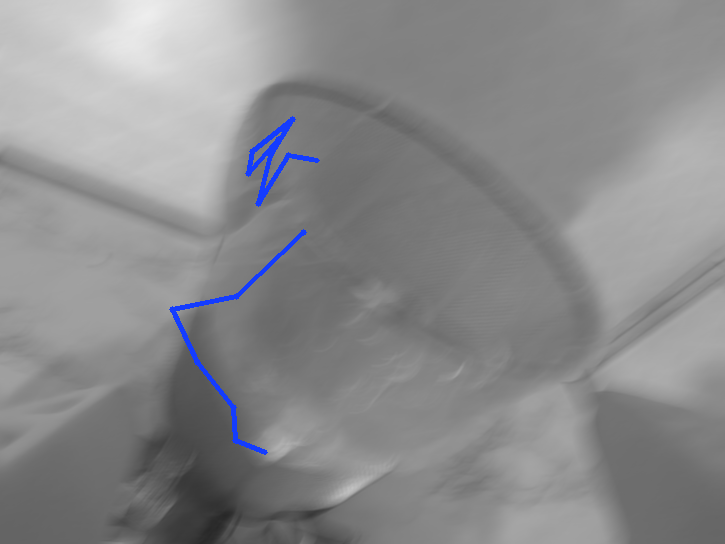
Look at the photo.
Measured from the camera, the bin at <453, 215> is 41.2 cm away.
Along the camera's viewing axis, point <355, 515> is 41.6 cm out.
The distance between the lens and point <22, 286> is 40.4 cm.
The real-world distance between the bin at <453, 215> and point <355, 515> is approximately 29.6 cm.
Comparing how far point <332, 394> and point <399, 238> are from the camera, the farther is point <399, 238>.
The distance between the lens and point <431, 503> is 46.7 cm.
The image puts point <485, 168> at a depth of 39.8 cm.
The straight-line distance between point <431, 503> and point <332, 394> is 34.3 cm.
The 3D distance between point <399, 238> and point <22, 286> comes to 35.5 cm.
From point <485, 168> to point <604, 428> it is 33.9 cm.
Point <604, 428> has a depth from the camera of 8.9 cm.
